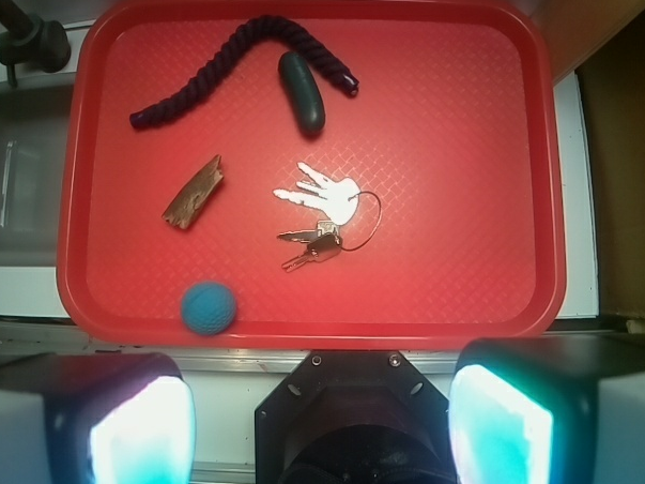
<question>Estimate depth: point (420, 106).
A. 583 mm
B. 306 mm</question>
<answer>B</answer>
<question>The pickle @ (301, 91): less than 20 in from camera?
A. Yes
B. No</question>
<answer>A</answer>
